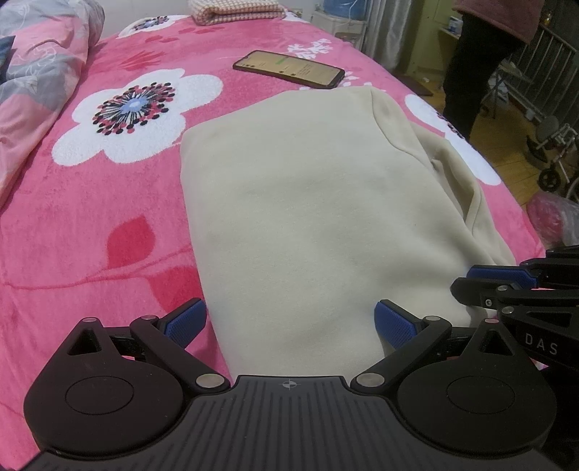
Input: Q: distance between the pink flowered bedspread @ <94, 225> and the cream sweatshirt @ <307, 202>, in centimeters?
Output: 19.2 centimeters
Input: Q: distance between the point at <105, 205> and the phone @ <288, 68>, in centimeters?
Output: 31.1 centimeters
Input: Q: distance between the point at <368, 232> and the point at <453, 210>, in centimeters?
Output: 7.5 centimeters
